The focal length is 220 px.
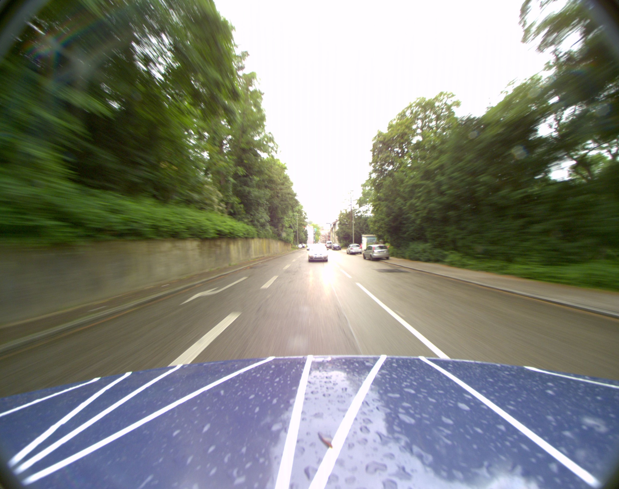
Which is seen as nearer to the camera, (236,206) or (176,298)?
(176,298)

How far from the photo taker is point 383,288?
7.94 meters

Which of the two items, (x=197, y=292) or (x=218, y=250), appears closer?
(x=197, y=292)

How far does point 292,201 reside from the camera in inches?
1224

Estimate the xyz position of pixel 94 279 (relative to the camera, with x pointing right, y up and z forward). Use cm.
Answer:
(-615, -91, 618)

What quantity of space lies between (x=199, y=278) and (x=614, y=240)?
579 inches

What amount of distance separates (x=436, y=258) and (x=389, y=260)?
4849 millimetres

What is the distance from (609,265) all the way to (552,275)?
122 centimetres

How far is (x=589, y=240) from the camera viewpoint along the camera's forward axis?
286 inches

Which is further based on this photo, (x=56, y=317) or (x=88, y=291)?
(x=88, y=291)

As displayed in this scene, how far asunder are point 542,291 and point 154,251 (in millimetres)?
13715

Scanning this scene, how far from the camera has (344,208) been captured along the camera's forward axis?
62.6 m

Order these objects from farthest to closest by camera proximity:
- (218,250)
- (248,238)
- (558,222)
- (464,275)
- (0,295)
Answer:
(248,238) > (218,250) > (464,275) > (558,222) > (0,295)

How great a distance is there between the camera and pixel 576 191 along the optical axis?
24.4 ft

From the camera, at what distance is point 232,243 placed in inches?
650

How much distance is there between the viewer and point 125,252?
287 inches

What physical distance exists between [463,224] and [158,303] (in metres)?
13.6

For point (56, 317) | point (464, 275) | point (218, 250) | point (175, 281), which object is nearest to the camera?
point (56, 317)

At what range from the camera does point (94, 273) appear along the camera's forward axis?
20.4 ft

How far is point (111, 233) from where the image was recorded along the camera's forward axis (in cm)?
640

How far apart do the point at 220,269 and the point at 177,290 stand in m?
6.27

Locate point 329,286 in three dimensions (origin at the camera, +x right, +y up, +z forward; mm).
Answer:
(724, -1535, 8349)

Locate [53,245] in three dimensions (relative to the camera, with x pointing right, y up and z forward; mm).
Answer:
(-6165, 29, 5218)
